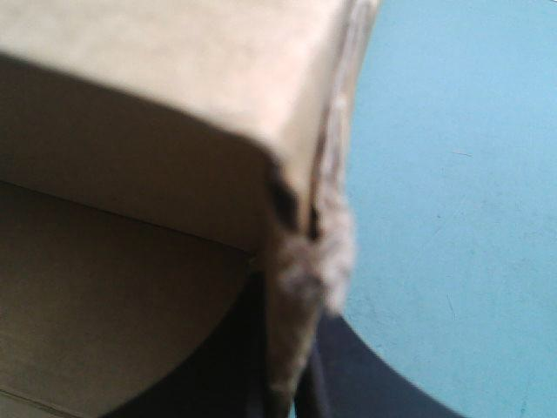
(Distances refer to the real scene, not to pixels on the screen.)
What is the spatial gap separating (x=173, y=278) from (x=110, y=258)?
3.3cm

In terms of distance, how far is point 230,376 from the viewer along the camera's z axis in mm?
70

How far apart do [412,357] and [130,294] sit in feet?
0.46

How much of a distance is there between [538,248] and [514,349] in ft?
0.22

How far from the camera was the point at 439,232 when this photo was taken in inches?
10.08

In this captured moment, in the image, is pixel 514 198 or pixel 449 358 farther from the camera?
pixel 514 198

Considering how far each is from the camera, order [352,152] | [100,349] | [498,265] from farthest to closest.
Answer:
[352,152] → [498,265] → [100,349]

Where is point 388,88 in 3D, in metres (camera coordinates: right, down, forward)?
(0.086, -0.077, 0.332)

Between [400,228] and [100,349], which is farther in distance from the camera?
[400,228]

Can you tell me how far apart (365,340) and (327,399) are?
163 millimetres

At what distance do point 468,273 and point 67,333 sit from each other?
0.21 meters

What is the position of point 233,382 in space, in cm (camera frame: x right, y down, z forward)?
(-0.7, 3.0, 6.8)

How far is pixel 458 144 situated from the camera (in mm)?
301

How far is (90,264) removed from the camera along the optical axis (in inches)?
8.51

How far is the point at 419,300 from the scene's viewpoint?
23.0 centimetres

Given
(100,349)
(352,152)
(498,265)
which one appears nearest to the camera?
(100,349)

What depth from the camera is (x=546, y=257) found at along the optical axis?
251 millimetres

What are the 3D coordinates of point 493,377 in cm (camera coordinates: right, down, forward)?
(10.4, 9.1, 20.9)

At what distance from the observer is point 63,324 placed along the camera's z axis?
204 millimetres

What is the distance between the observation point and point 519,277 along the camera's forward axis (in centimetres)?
24.2

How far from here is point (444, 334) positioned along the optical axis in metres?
0.22

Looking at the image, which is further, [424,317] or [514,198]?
[514,198]
